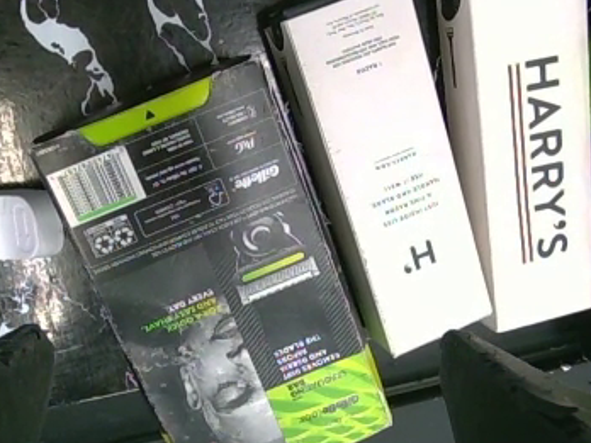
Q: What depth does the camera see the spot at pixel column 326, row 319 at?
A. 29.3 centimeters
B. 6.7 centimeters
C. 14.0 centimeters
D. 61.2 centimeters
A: A.
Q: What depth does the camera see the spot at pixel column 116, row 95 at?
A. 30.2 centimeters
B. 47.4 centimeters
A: A.
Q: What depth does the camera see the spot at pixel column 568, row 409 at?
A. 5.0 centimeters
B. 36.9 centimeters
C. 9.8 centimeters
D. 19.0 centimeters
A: C.
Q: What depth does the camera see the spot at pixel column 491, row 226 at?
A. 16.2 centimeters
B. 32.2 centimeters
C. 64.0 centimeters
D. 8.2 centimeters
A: B.
